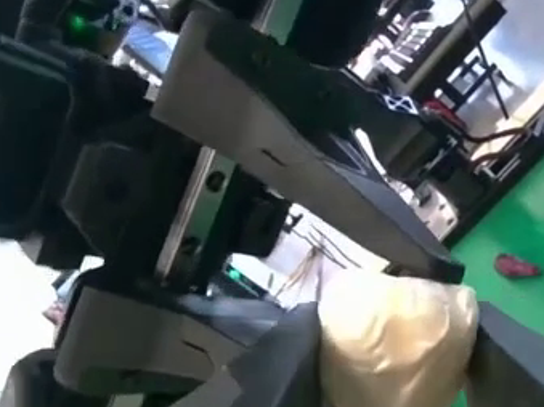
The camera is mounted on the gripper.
Now find how far the spot at <10, 151> is from the spot at <89, 146>. Report lengths in cm. Answer: 2 centimeters
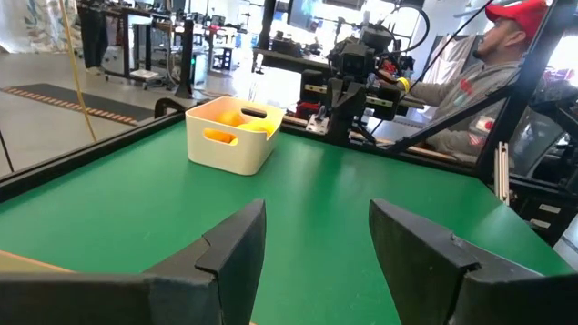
Now find how far the spot at <449, 243> is from the spot at <97, 117>. Report lengths in cm. Answer: 347 centimeters
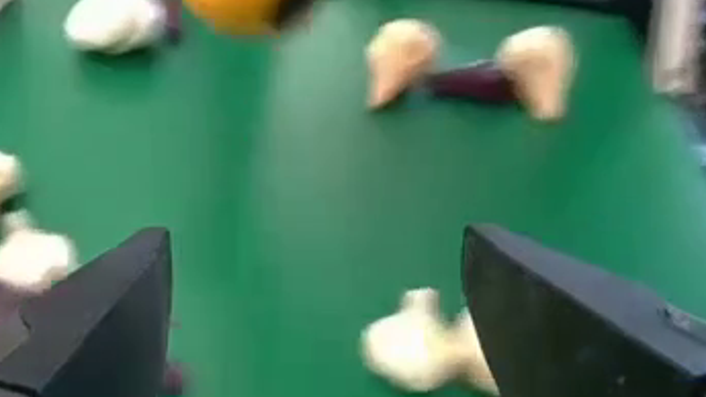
Now find how far the spot at <283, 361> is from the spot at <395, 310>. Report lengths in cm. Answer: 6 centimeters
